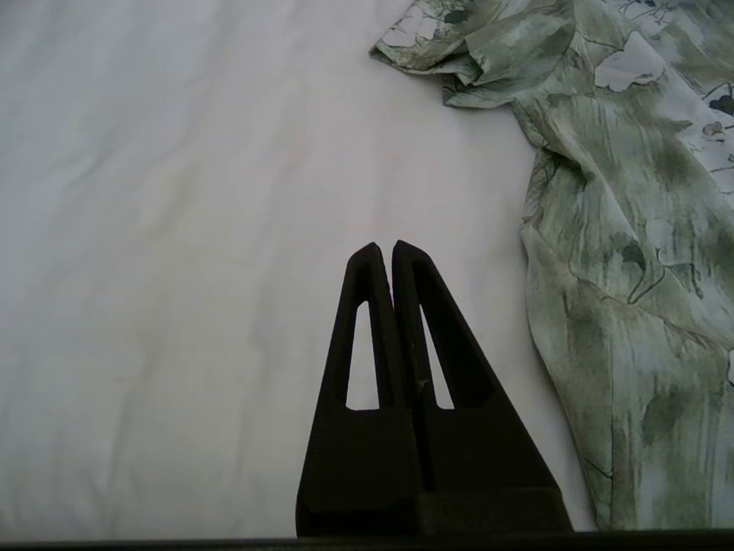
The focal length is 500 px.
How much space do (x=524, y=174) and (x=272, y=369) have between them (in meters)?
0.201

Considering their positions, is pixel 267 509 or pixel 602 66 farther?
pixel 602 66

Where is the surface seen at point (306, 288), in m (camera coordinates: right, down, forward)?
(-0.035, 0.008, 0.287)

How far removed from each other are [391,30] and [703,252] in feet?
0.859

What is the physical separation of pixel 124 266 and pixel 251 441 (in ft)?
0.440

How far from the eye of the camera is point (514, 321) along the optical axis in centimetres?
28.0

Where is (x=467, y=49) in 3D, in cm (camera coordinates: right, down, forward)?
(7.0, -15.8, 35.1)

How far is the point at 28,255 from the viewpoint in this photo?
0.298 m

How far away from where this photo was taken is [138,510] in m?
0.238

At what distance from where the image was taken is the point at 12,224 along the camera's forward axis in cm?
30.7

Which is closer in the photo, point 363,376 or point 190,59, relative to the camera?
point 363,376

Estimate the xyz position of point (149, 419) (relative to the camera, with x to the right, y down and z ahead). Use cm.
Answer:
(-11.5, 7.6, 25.5)

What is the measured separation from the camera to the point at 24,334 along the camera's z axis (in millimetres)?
274

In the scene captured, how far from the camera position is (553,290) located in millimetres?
271

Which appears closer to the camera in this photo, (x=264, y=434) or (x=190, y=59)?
(x=264, y=434)

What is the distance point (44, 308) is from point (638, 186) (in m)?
0.352

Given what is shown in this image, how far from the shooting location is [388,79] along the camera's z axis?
369mm

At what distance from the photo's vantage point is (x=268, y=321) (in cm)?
27.9

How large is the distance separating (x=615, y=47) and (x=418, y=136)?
5.80 inches

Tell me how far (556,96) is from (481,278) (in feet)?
0.472

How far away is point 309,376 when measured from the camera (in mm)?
266
